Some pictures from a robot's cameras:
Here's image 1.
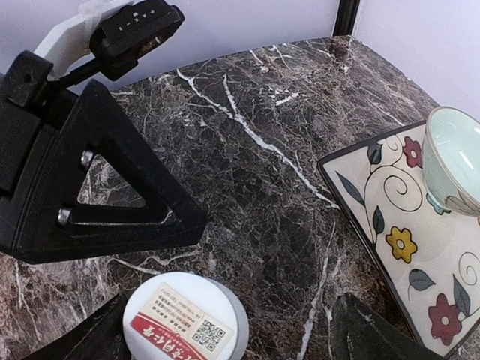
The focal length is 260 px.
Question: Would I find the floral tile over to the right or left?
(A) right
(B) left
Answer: (A)

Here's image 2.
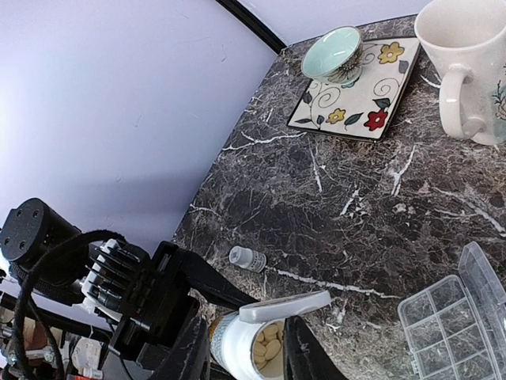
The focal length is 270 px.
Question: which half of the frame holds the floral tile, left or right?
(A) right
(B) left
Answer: (A)

